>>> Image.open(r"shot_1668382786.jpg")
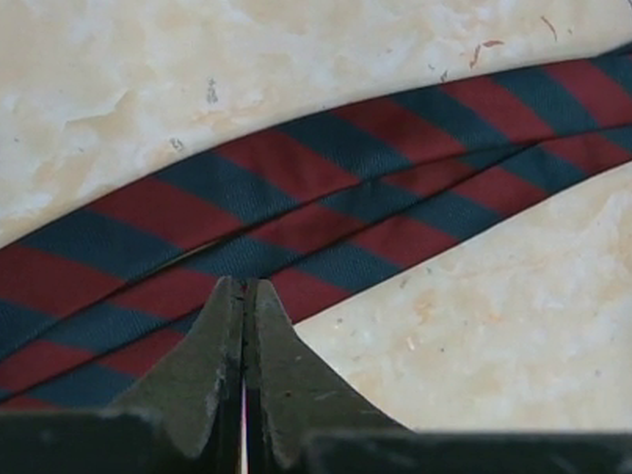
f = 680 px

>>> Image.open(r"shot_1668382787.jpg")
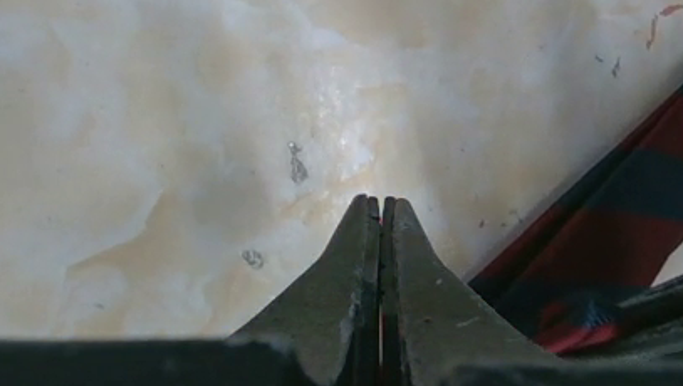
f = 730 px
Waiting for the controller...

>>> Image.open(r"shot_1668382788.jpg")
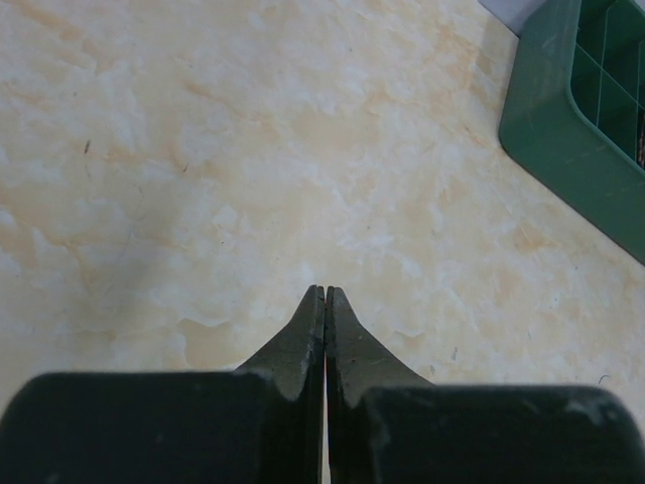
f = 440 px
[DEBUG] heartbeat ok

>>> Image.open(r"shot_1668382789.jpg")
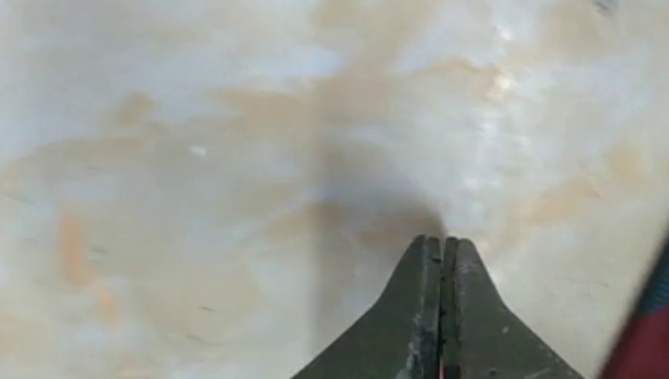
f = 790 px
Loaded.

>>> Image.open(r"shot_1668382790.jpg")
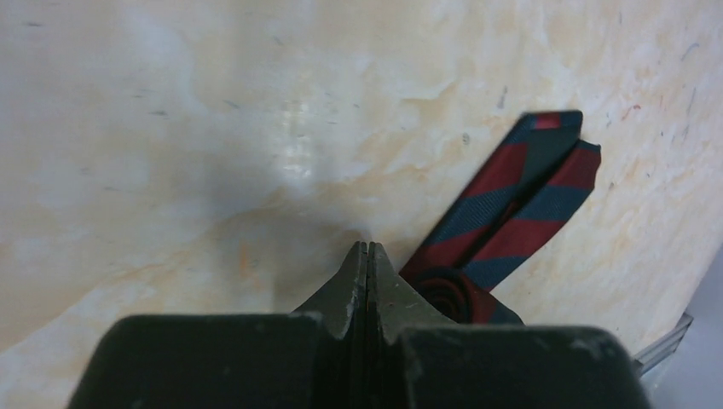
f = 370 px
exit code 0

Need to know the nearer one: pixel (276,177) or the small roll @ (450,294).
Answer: pixel (276,177)
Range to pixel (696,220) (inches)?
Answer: roughly 16.7 inches
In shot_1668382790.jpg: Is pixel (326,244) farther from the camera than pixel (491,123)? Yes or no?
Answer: no
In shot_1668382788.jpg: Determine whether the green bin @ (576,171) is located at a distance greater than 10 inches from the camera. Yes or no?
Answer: yes
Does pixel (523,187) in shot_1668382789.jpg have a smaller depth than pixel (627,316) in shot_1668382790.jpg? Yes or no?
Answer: yes
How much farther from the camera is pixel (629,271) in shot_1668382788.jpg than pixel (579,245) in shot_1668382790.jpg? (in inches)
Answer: 8.2 inches
